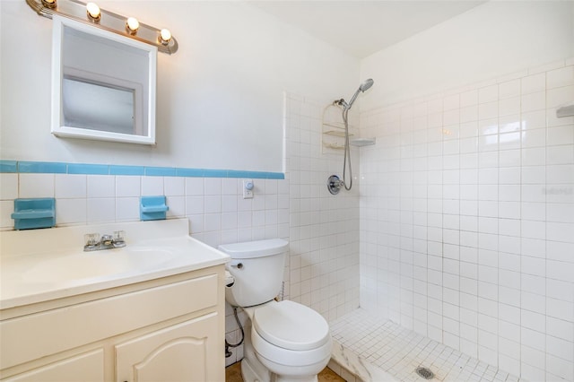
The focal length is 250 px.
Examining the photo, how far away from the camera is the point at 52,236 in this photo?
1.07 metres

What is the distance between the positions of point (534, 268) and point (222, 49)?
2263 mm

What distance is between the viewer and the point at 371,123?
7.50 feet

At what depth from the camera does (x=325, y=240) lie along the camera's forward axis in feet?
6.79

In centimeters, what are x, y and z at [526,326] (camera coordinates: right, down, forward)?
(142, 81, 150)

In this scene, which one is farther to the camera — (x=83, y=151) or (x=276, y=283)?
(x=276, y=283)

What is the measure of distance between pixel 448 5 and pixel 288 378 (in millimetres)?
2450

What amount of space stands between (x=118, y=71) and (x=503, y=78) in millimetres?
2196

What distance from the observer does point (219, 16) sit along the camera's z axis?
1.53 metres

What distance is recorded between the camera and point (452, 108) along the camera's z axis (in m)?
1.79

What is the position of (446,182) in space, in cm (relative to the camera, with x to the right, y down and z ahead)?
(115, -6, 182)

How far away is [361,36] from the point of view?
2.02 metres

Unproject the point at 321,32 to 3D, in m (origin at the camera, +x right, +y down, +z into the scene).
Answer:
(0.27, -1.24, 1.97)

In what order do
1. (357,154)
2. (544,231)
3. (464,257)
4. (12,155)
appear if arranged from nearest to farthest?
(12,155) < (544,231) < (464,257) < (357,154)

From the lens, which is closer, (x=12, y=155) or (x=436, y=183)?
(x=12, y=155)

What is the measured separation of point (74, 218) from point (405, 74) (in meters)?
2.39

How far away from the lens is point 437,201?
1.87m

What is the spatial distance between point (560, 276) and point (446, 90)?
4.36 ft

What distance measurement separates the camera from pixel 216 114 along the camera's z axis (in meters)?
1.52

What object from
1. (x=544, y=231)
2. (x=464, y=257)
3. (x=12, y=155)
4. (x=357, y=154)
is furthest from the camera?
(x=357, y=154)

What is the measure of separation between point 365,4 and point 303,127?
888mm

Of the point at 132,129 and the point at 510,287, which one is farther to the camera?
the point at 510,287

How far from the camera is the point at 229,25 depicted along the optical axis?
5.15ft
